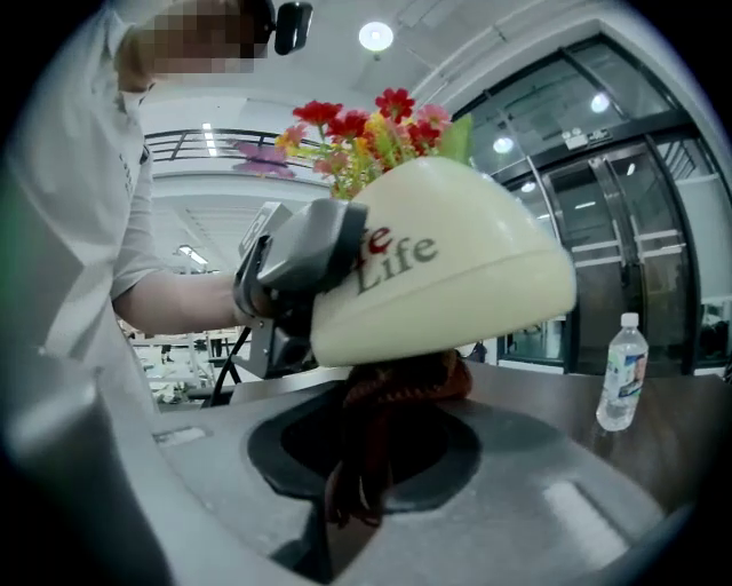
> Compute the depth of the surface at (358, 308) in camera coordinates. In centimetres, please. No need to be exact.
10 centimetres
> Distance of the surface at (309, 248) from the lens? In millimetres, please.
95 millimetres
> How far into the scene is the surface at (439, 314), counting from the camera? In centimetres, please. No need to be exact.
9 centimetres
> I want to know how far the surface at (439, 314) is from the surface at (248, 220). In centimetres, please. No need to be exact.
344 centimetres
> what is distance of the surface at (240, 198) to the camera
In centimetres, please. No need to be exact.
163 centimetres
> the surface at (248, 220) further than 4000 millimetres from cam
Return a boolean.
false
